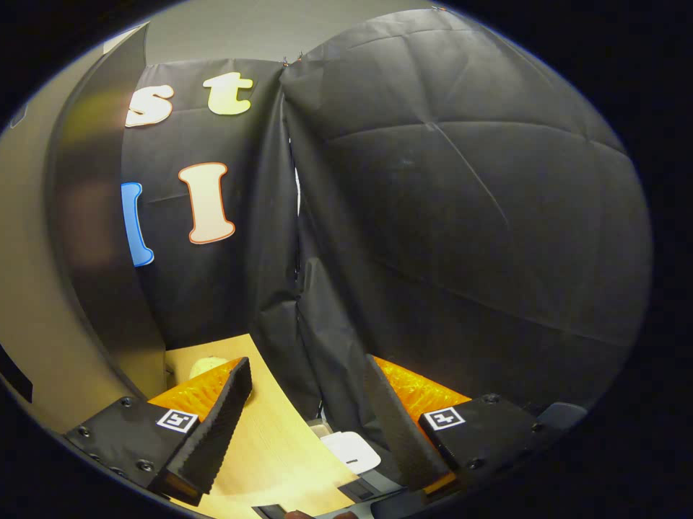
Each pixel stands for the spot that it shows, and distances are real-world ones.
How far is pixel x=448, y=369 from pixel x=314, y=398?
~77.0 centimetres
Which is at a greater distance from the camera, pixel x=115, y=256 or pixel x=314, y=398?
pixel x=314, y=398
What's the camera's distance to pixel x=255, y=419?
~38.5 centimetres
Pixel x=192, y=407 to pixel x=336, y=265, how far?
~69.4 centimetres
